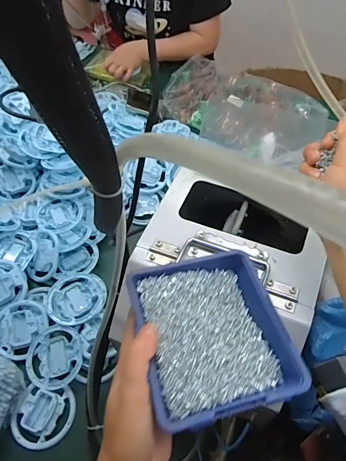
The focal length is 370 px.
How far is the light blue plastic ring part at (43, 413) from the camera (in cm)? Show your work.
Edges: (32, 384), (32, 451)
True size ~ 11.0 cm
Size in the image = 451 - 384 = 67 px
Distance = focal length * true size / size in the image = 370 * 11.0 / 67 = 60.7 cm
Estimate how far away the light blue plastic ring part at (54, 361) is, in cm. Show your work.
Edges: (54, 324), (54, 389)
True size ~ 11.5 cm
Size in the image = 389 - 324 = 65 px
Distance = focal length * true size / size in the image = 370 * 11.5 / 65 = 65.5 cm
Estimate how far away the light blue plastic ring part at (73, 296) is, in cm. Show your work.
Edges: (47, 299), (106, 299)
True size ~ 11.4 cm
Size in the image = 106 - 47 = 59 px
Distance = focal length * true size / size in the image = 370 * 11.4 / 59 = 71.5 cm
